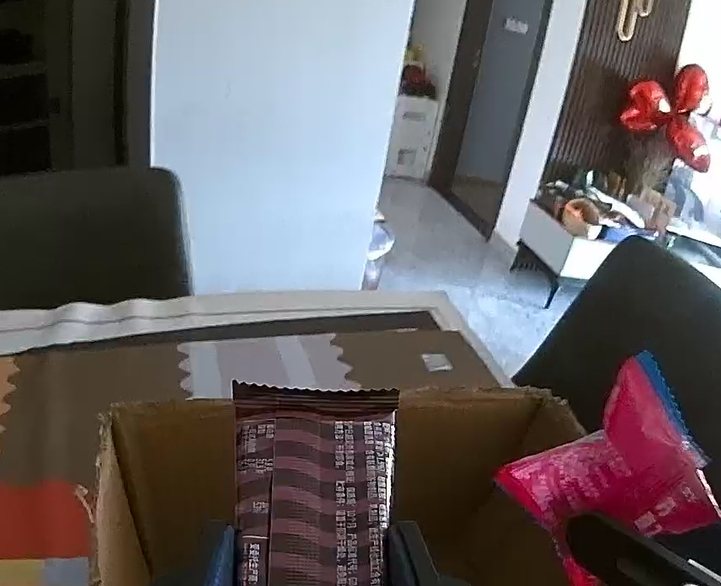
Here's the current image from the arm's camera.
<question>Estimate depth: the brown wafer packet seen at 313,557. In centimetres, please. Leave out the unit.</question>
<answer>10.2</answer>
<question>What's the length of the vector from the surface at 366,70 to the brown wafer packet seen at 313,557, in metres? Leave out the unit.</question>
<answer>1.284</answer>
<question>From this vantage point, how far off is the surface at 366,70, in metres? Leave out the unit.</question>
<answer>1.224</answer>
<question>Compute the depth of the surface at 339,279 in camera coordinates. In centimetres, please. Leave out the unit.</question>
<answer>153.2</answer>
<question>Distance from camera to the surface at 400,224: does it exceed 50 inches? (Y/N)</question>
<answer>Y.</answer>
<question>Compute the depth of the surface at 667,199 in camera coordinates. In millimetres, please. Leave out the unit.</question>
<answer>2354</answer>
